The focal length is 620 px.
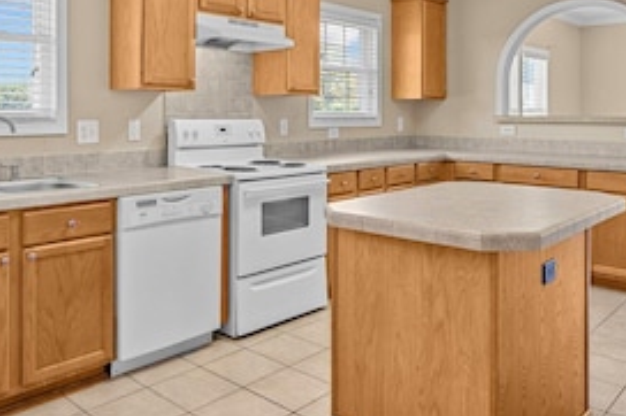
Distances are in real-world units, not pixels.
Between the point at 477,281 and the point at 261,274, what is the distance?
5.67 ft

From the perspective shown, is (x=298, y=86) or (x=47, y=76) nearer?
(x=47, y=76)

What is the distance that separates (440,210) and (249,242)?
4.76ft

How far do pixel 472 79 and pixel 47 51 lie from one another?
3832 mm

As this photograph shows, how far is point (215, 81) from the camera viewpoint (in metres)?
4.05

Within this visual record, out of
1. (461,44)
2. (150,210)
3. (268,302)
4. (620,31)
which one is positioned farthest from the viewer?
(620,31)

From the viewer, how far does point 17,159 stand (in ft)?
9.88

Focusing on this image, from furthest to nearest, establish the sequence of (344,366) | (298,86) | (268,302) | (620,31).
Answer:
(620,31), (298,86), (268,302), (344,366)

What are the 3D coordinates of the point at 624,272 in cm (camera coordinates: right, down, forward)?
(211, 40, 455)

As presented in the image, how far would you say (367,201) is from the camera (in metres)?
2.43

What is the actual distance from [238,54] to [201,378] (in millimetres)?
2190

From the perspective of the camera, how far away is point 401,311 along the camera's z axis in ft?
7.26

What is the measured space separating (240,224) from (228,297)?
411 millimetres

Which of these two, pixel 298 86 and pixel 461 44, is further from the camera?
pixel 461 44

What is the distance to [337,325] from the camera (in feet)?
7.92

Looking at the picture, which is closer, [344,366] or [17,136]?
[344,366]

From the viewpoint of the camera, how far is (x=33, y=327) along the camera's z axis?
8.54ft

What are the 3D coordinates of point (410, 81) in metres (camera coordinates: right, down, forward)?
(0.85, -1.15, 5.52)

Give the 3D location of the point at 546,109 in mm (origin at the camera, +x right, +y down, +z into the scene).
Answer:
(2988, -1332, 8210)

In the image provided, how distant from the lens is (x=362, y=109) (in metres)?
5.47

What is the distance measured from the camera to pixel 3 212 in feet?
7.96

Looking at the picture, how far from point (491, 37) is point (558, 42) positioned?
3.41m
